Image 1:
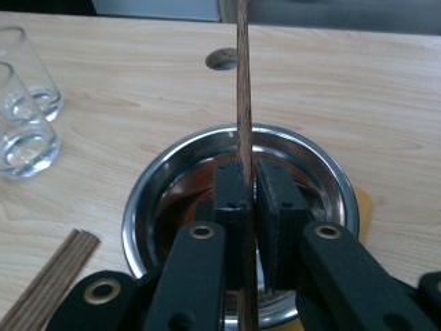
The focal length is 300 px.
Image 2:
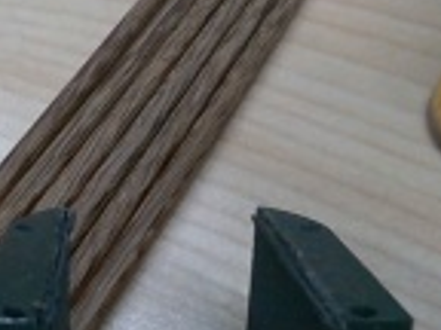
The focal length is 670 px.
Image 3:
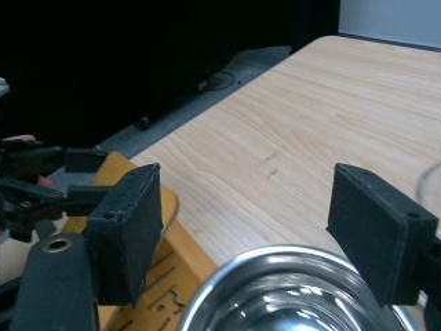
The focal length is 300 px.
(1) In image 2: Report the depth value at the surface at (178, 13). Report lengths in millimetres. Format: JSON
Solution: {"answer_mm": 154}
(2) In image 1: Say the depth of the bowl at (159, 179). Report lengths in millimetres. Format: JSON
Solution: {"answer_mm": 204}
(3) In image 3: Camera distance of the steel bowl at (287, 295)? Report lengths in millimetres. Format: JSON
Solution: {"answer_mm": 204}
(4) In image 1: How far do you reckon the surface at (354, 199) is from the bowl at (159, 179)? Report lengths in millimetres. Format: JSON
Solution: {"answer_mm": 123}
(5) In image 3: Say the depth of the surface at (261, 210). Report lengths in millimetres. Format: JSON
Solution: {"answer_mm": 288}
